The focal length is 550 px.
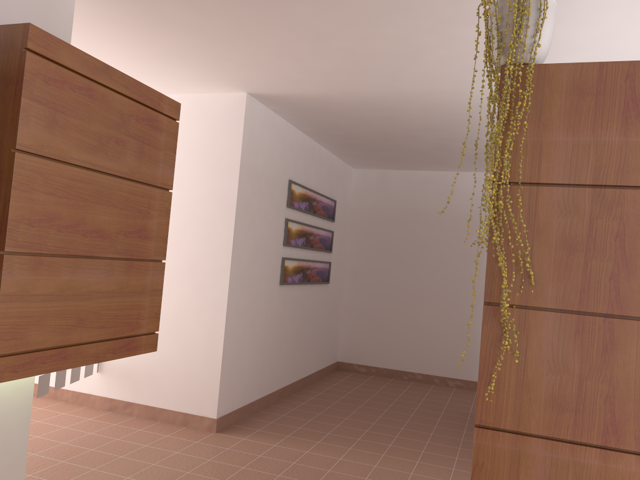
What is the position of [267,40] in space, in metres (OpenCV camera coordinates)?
(-0.29, -1.11, 3.09)

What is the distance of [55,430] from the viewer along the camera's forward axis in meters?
3.76

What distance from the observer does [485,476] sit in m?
1.79

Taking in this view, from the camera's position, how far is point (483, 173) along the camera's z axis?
6432mm

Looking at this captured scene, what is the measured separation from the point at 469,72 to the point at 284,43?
3.67 feet

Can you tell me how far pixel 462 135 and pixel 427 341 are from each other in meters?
2.70

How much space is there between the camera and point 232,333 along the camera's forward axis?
13.7 ft

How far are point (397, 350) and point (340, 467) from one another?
3.19 meters

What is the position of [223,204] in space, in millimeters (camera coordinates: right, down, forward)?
(-717, -262, 4114)

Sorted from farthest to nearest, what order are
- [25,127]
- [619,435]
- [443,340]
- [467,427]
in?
[443,340], [467,427], [25,127], [619,435]

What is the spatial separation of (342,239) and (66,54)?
16.0 feet

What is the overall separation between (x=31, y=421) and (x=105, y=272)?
2.30m

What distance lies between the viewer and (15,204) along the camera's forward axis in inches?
72.5

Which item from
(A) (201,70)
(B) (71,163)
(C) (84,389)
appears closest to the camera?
(B) (71,163)

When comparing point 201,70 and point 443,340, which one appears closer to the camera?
point 201,70

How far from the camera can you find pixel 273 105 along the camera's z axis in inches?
173

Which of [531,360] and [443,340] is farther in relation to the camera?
[443,340]

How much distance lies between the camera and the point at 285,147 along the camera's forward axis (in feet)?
16.0

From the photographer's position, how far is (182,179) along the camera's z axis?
13.9 feet

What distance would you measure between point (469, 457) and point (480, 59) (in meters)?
2.69

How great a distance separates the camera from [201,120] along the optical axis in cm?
422

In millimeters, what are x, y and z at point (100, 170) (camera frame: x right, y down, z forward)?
(-872, -275, 2207)

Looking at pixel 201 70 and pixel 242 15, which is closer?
pixel 242 15
